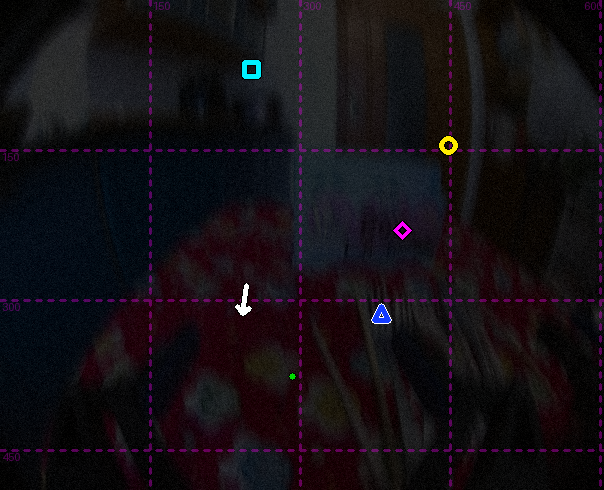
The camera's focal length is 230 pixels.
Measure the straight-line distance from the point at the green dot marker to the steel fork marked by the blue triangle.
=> My estimate is 3.8 in.
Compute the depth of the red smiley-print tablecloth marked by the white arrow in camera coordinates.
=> Roughly 7.7 in.
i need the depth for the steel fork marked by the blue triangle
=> I'd estimate 7.5 in.
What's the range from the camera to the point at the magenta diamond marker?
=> Maybe 9.6 in.
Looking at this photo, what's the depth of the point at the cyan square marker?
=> Its depth is about 46.9 in.
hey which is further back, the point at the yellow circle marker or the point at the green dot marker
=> The point at the yellow circle marker, by depth.
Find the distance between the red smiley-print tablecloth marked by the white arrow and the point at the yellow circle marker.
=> Roughly 59.6 in in a straight line.
